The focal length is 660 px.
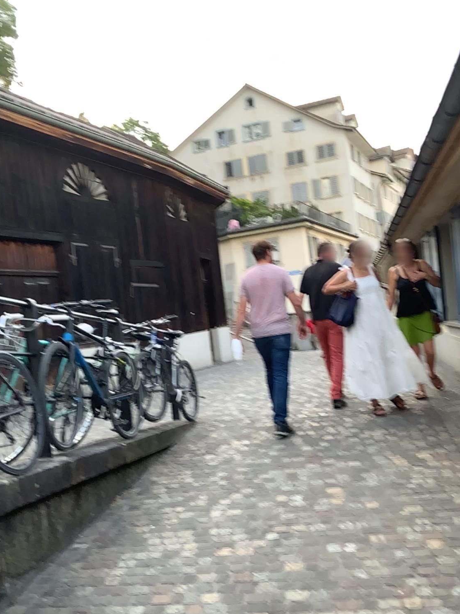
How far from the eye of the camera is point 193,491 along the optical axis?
4700 millimetres

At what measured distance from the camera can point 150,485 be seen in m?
4.95

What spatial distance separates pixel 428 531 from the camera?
3.52 metres

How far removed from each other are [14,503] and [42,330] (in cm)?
119

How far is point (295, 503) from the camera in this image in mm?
4214

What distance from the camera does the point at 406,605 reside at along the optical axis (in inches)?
110

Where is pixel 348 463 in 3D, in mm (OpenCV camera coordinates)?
(888, 1174, 4931)

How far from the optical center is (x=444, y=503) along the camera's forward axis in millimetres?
3890

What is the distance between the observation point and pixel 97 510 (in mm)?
4478

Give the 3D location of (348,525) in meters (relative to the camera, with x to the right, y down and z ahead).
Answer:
(0.68, 1.25, 3.75)

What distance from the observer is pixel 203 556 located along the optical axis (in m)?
3.58

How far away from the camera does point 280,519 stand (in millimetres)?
3981

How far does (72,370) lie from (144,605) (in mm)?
1996

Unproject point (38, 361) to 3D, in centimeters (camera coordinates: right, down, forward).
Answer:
(-119, 34, 416)
